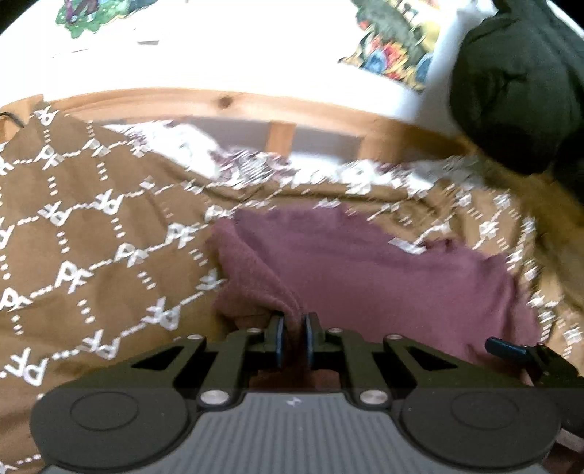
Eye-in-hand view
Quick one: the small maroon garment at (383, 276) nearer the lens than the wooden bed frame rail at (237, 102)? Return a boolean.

True

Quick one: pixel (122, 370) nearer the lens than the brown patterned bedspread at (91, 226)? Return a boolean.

True

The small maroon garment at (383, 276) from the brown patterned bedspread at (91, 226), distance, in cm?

32.1 cm.

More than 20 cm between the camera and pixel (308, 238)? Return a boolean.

True

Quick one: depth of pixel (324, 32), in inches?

15.7 in.

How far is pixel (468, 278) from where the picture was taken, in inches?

12.0 in.

